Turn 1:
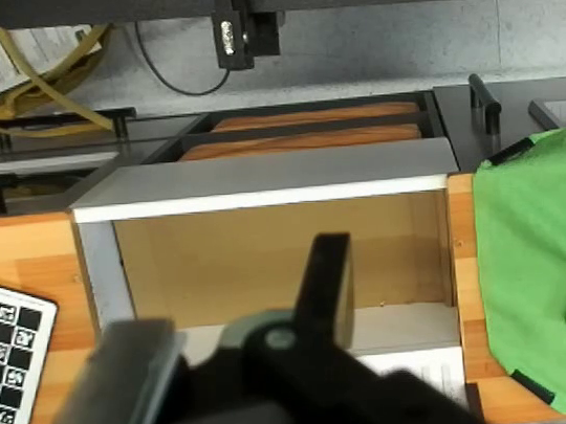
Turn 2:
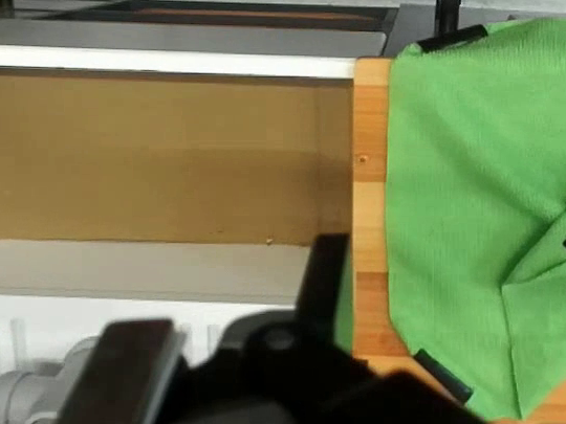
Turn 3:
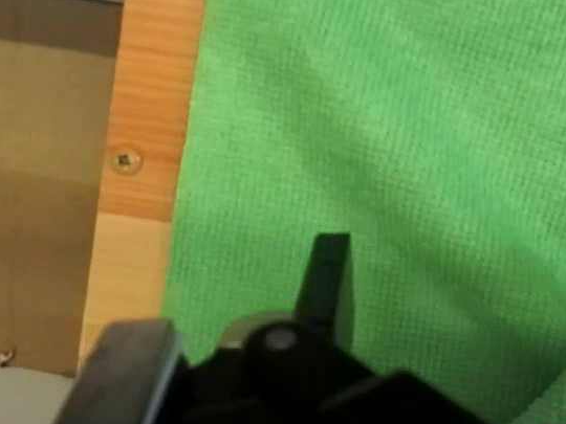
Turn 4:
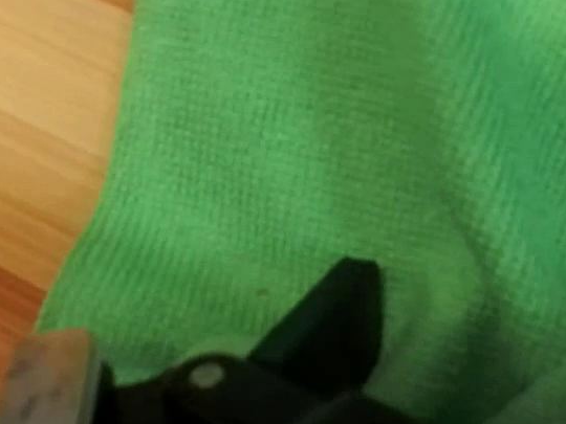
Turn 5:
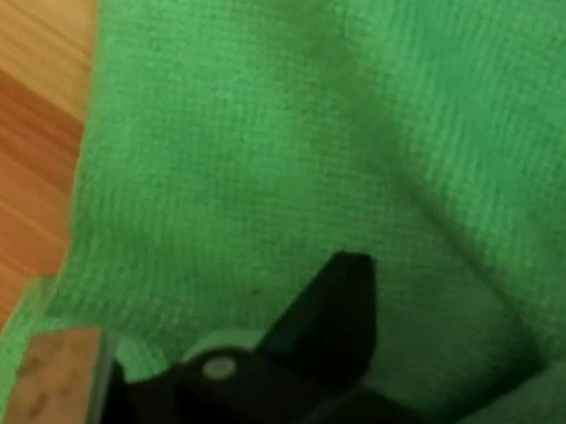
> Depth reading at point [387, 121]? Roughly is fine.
6 inches
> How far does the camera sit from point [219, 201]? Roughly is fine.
6 inches
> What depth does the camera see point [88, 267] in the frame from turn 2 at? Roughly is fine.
25 inches
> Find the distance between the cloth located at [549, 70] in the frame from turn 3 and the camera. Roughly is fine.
8 inches
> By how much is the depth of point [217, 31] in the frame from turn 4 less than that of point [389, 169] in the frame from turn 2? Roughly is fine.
12 inches
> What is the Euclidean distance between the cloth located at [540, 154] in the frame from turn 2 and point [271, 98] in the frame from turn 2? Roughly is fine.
8 inches
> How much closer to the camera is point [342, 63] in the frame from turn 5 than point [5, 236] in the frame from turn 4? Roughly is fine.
2 inches
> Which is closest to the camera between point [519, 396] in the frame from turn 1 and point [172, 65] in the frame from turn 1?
point [519, 396] in the frame from turn 1
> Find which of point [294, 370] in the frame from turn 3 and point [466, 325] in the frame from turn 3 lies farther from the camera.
point [466, 325] in the frame from turn 3
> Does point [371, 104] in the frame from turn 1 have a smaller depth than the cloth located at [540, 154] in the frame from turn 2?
no
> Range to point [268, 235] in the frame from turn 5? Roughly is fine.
6 inches
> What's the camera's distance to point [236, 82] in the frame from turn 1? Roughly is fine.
51 inches
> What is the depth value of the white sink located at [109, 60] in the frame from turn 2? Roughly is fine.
21 inches
